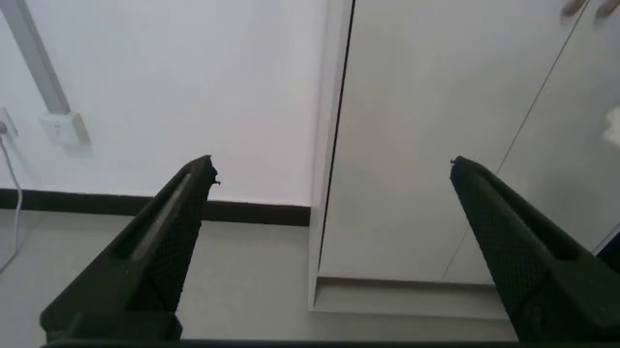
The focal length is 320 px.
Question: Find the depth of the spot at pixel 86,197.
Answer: That's 82.9 centimeters.

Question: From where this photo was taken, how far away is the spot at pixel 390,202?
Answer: Its depth is about 50.9 centimeters.

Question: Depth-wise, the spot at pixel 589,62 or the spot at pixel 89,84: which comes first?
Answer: The closer one is the spot at pixel 589,62.

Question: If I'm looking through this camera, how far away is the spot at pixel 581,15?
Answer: I'd say 35.4 centimeters.

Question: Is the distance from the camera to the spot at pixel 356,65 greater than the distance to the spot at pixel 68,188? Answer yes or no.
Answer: No

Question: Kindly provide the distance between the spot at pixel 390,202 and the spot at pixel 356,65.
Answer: Around 23.1 centimeters.

